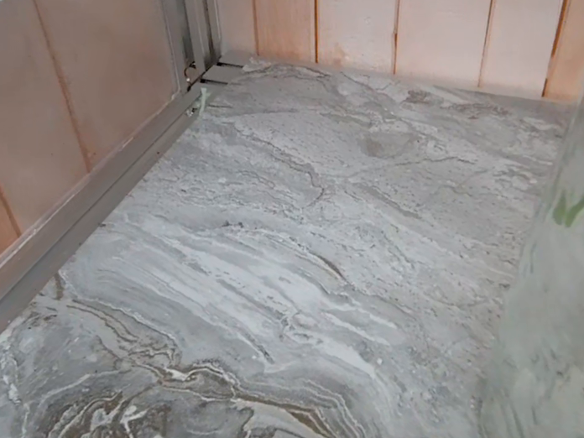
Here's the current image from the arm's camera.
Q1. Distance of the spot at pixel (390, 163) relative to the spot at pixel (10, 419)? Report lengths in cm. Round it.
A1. 23 centimetres

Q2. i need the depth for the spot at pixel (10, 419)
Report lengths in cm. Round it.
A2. 23 centimetres

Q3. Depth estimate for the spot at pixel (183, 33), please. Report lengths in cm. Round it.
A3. 47 centimetres

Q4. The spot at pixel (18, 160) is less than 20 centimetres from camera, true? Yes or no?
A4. No

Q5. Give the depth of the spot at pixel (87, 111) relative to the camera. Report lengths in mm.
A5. 409 millimetres

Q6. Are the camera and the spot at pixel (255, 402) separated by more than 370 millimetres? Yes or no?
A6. No

